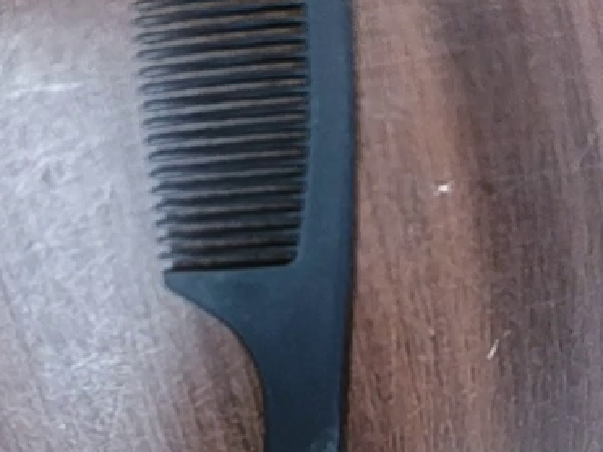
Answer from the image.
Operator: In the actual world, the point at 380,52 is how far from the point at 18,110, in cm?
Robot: 5.0
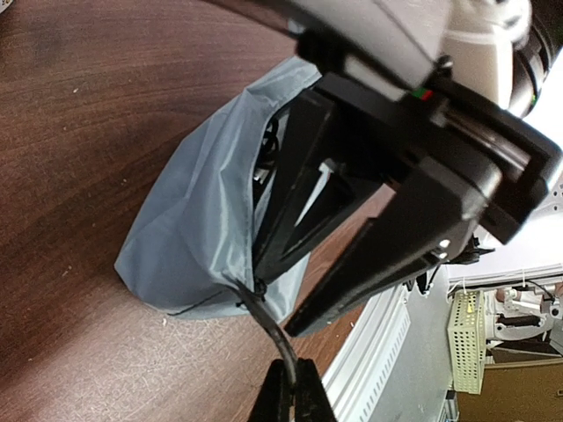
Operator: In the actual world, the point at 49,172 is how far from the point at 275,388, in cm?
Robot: 16.3
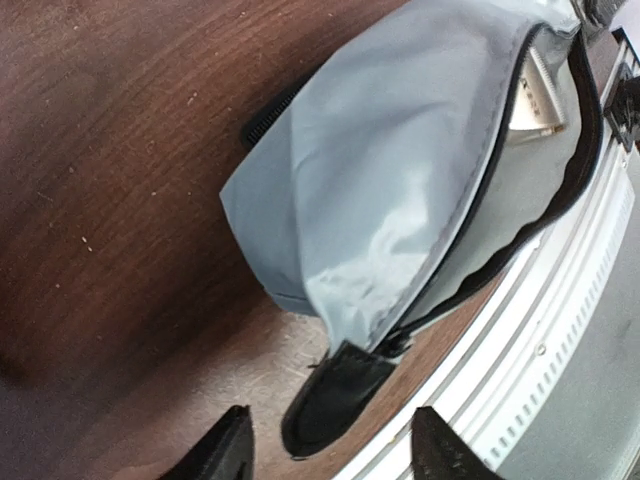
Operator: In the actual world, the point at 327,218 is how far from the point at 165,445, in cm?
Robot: 15.8
